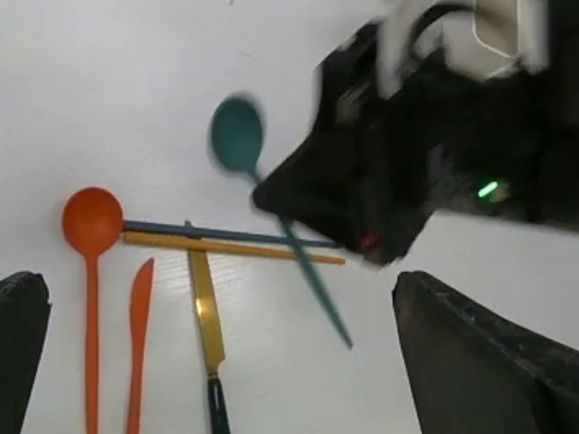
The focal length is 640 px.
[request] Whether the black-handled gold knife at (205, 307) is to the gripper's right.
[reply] no
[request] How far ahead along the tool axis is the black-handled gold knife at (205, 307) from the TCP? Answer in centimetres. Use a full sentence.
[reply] The approach-axis offset between the TCP and the black-handled gold knife at (205, 307) is 15.4 cm.
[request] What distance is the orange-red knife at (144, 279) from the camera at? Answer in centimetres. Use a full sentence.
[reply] The depth of the orange-red knife at (144, 279) is 44.7 cm.
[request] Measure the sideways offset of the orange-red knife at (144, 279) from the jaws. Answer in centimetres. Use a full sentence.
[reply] Measured left/right from the fingertips, the orange-red knife at (144, 279) sits 6.4 cm to the left.
